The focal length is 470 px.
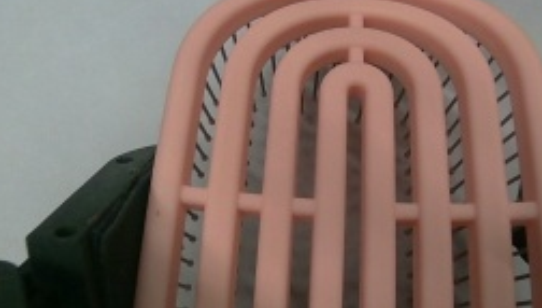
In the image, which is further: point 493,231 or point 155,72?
point 155,72

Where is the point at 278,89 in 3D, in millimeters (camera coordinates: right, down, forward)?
(2, -12, 84)

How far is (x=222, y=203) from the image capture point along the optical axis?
0.075 meters

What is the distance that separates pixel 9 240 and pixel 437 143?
0.109m

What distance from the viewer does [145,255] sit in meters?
0.077

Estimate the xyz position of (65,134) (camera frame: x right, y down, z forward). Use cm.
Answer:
(-5.6, -0.5, 13.3)

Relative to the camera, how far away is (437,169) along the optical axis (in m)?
0.075

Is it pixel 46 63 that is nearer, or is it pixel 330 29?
pixel 330 29

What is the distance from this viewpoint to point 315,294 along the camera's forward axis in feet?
0.224

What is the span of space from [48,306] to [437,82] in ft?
0.228

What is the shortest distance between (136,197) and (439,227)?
0.049m

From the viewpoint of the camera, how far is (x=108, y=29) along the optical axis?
14.3 centimetres

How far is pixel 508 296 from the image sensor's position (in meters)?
0.067

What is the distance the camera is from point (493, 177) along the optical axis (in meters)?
0.072

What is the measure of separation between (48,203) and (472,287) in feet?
0.347

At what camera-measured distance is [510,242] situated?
69 millimetres

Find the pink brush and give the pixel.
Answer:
(358, 194)

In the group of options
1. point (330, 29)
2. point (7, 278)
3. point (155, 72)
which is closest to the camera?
point (7, 278)
